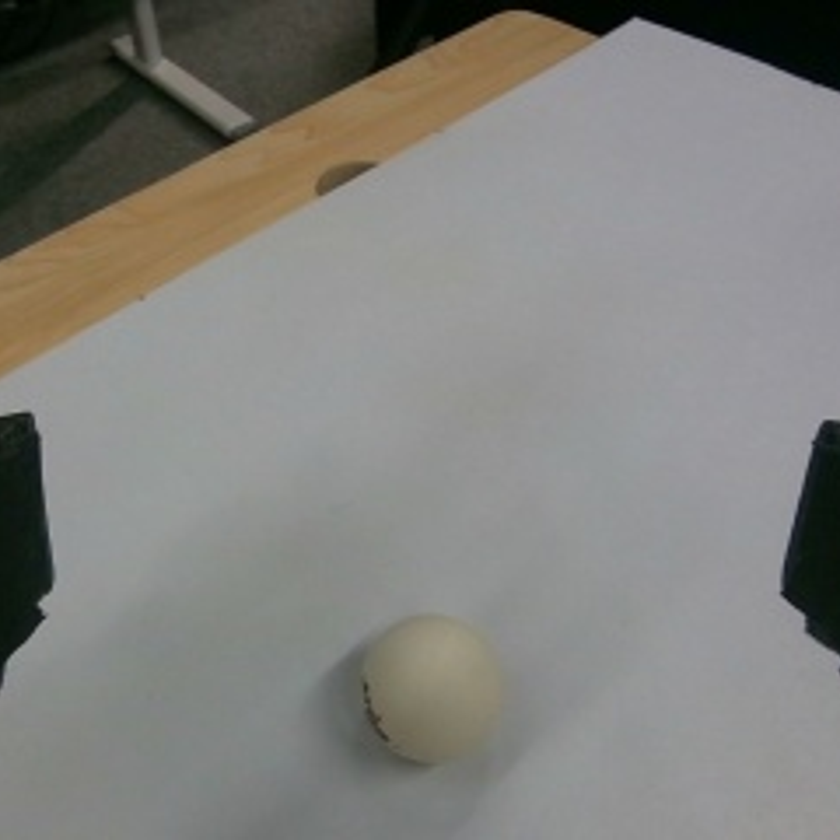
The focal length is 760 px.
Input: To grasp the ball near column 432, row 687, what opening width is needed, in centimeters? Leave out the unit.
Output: 3.9
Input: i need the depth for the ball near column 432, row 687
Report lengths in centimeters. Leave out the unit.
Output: 19.9
